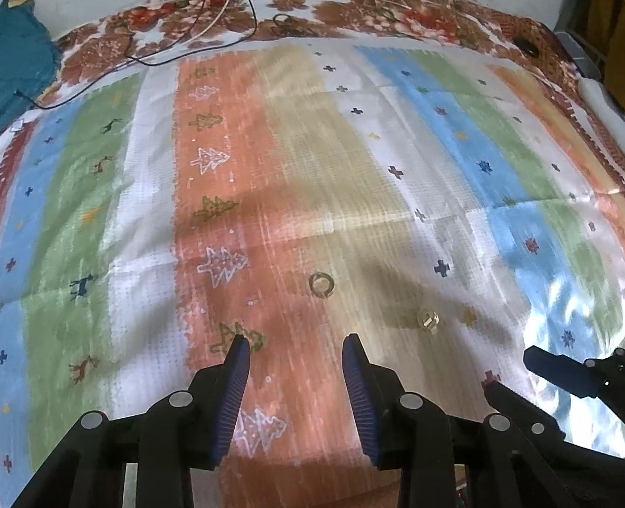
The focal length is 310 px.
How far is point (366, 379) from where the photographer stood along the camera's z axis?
0.089 metres

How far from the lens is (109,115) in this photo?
33.8 cm

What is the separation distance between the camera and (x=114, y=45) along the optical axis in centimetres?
44.5

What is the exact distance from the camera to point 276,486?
167 millimetres

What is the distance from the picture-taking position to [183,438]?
6.2 centimetres

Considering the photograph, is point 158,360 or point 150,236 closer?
point 158,360

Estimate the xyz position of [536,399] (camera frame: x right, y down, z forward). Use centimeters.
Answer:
(20.8, 12.8, 19.8)

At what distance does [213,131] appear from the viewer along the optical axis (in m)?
0.323

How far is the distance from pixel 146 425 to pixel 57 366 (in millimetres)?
223

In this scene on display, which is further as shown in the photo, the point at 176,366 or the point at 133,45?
the point at 133,45

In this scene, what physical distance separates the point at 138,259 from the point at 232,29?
515 millimetres

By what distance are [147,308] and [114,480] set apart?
192mm

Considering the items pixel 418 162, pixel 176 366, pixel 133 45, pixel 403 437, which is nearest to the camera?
pixel 403 437

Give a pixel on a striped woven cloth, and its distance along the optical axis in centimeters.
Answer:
(240,181), 29.1 centimeters

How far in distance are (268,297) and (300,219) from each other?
0.078m

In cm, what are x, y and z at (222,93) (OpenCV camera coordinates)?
(-11.9, -21.9, 36.1)

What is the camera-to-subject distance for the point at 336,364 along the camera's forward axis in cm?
21.6

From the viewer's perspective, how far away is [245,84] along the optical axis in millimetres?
373
